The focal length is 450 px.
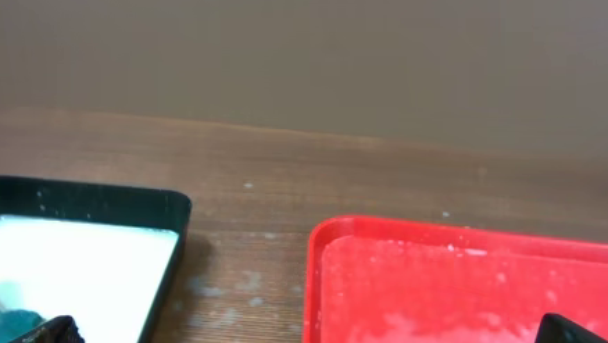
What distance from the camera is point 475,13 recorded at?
0.548 m

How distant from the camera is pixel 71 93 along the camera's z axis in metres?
0.600

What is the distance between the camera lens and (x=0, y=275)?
0.323m

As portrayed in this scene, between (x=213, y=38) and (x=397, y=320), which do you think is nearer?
(x=397, y=320)

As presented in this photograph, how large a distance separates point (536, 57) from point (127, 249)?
53.2 cm

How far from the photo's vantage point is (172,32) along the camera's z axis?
56.2cm

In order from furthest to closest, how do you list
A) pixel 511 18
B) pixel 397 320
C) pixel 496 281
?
pixel 511 18
pixel 496 281
pixel 397 320

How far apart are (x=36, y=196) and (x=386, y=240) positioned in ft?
0.995

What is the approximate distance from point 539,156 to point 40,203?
0.606 metres

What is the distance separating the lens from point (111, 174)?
1.545 ft

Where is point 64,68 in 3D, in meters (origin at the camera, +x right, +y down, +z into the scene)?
(-0.308, -0.132, 0.584)

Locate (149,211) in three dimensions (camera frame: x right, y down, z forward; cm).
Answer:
(-13.0, 3.4, 38.0)

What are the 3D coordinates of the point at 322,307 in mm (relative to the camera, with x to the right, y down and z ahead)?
(14, 101, 331)

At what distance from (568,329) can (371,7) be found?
1.693ft

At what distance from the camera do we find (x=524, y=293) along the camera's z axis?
365mm

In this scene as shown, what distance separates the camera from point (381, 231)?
412 mm

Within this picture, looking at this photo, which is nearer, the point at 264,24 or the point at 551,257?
the point at 551,257

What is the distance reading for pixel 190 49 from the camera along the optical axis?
0.571m

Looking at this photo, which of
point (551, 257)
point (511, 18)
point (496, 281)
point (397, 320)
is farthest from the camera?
point (511, 18)

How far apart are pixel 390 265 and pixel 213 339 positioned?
160 millimetres

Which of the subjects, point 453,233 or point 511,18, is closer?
point 453,233

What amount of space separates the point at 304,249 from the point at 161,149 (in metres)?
0.234

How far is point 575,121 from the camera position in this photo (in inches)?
24.37
